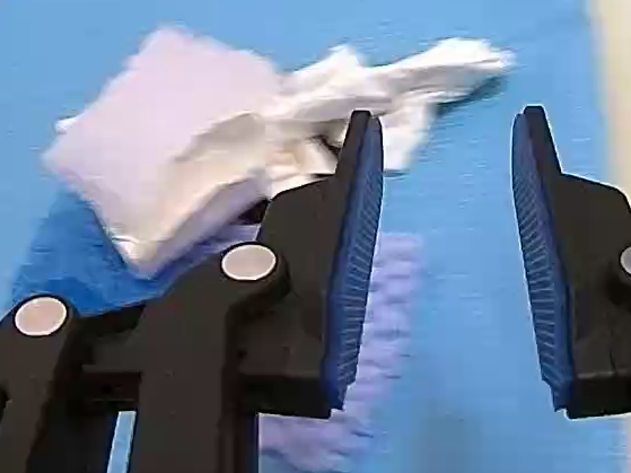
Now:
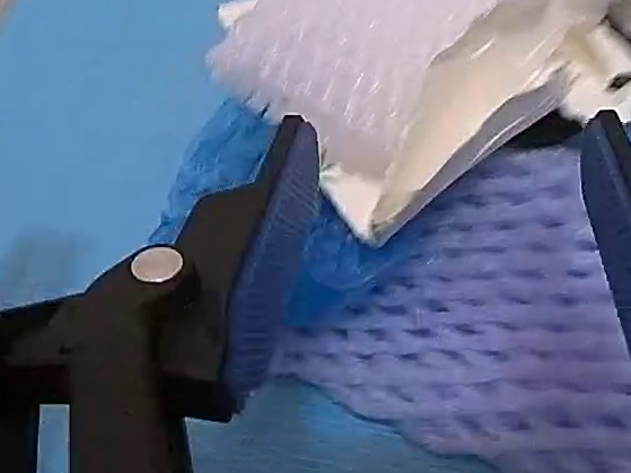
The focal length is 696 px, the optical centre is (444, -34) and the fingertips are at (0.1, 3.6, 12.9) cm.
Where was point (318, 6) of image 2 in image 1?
[113, 123]
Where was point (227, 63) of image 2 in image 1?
[57, 162]
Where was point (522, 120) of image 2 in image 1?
[241, 203]
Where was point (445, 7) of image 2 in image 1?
[184, 131]
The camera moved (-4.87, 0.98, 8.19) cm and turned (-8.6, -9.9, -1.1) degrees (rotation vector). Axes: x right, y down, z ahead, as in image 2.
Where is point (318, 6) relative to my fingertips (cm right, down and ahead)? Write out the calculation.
In image 1: (113, 123)
Lens distortion: too large to triangulate
Estimated depth ≈ 16.4 cm
Right of the camera = (x − centre x) × depth / focal length = (318 − 444) × 16.4 / 696 = -3.0 cm
Down from the camera = (y − centre y) × depth / focal length = (6 − (-34)) × 16.4 / 696 = 0.9 cm
Offset = (right, down, depth) − fingertips = (-3.0, 0.9, 16.4) − (0.1, 3.6, 12.9) = (-3.1, -2.7, 3.5) cm
Would closing now pinch that exact spot? no
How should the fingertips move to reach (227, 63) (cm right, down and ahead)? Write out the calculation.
In image 1: (57, 162)
Lens distortion: too large to triangulate
Estimated depth ≈ 16.2 cm
Right of the camera ≈ -5.3 cm
Down from the camera ≈ 2.4 cm
Offset = (right, down, depth) − fingertips = (-5.3, 2.4, 16.2) − (0.1, 3.6, 12.9) = (-5.4, -1.2, 3.3) cm
Would closing now pinch that exact spot? no
